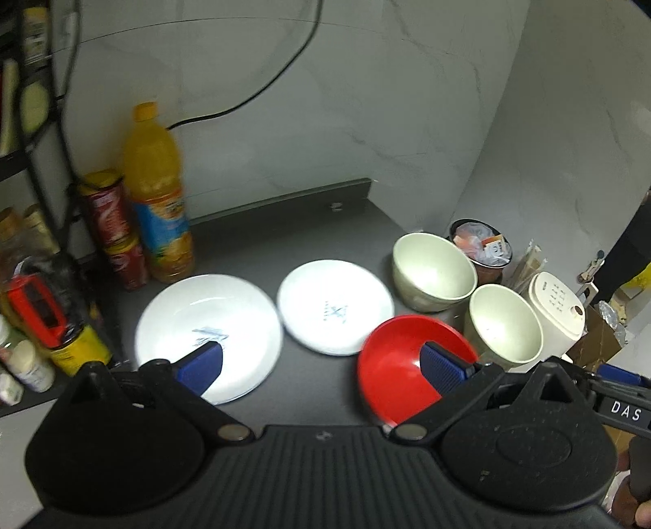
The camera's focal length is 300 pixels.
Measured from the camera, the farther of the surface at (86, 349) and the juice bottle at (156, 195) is the juice bottle at (156, 195).
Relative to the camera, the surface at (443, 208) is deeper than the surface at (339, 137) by 46cm.
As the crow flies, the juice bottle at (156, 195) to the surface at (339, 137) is 37cm.
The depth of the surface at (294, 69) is 41cm.
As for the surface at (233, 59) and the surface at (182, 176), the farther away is the surface at (182, 176).
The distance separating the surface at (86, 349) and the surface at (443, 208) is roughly 109cm.
